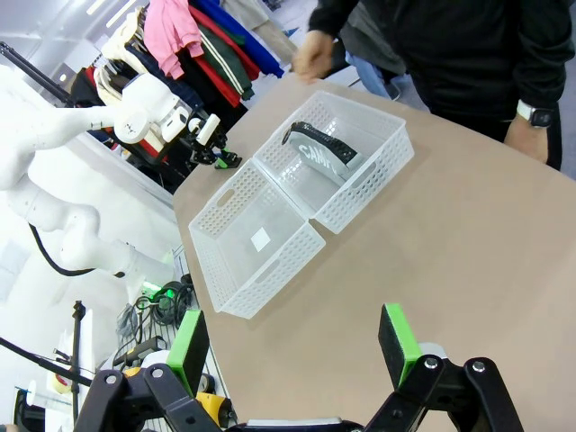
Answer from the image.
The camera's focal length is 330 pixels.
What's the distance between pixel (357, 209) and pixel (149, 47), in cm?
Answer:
164 centimeters
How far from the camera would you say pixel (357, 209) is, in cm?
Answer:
52 centimeters
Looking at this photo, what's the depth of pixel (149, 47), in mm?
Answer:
1524 millimeters
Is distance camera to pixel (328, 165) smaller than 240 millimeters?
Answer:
No
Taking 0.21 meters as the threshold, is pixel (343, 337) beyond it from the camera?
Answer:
Yes
